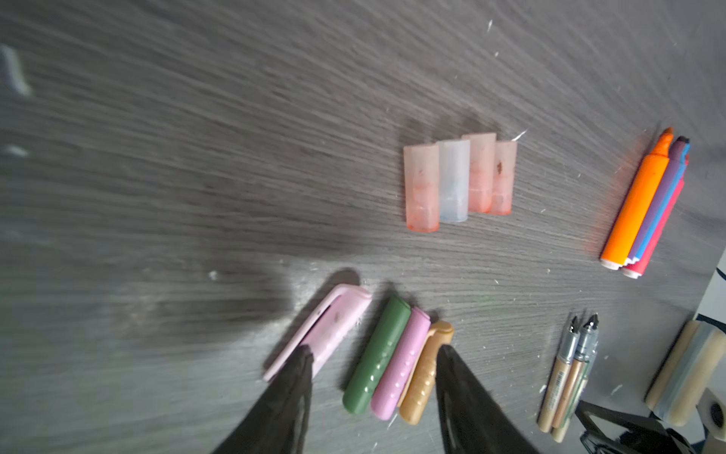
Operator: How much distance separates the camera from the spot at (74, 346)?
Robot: From the viewpoint of this photo, the spot at (74, 346) is 8.0 cm away.
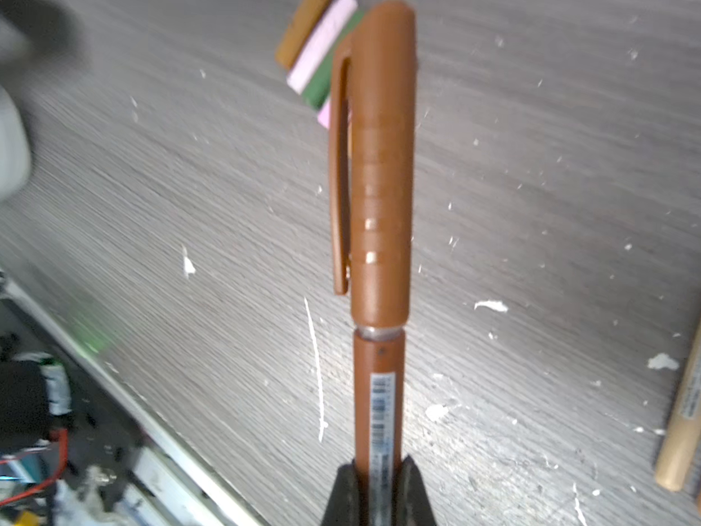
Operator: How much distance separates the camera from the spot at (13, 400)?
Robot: From the viewpoint of this photo, the spot at (13, 400) is 27.8 cm away.
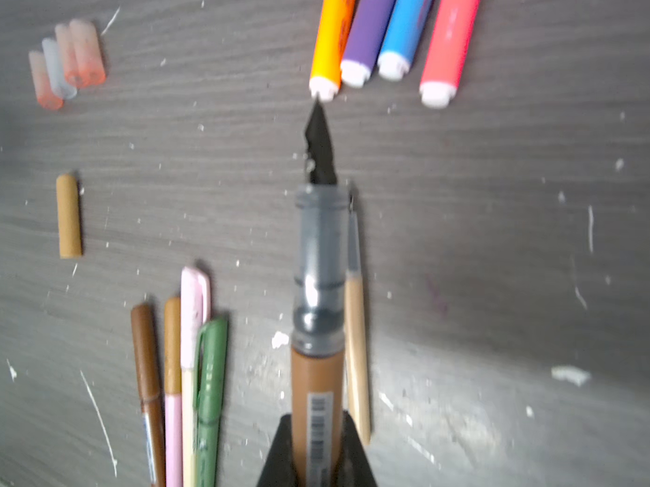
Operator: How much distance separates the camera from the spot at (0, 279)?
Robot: From the viewpoint of this photo, the spot at (0, 279) is 27.8 cm away.
